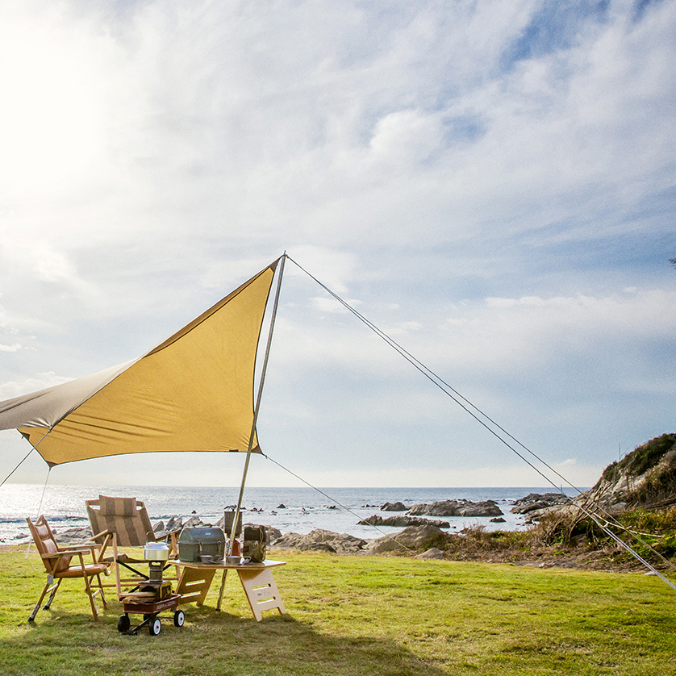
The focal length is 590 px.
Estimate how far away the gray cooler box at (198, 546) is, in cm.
437.9
